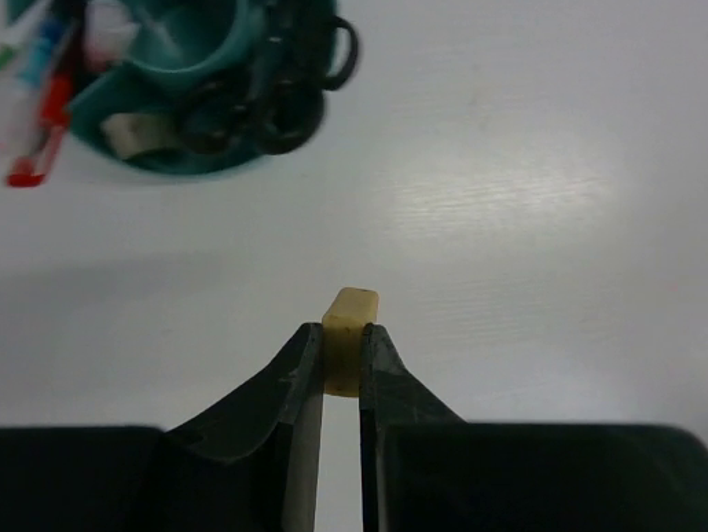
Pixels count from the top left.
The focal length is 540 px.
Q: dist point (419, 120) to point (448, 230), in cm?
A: 7.6 cm
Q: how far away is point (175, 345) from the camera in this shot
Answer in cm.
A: 35.7 cm
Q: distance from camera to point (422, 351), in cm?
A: 37.7 cm
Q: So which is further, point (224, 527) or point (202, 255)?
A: Point (202, 255)
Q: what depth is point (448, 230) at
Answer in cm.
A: 37.0 cm
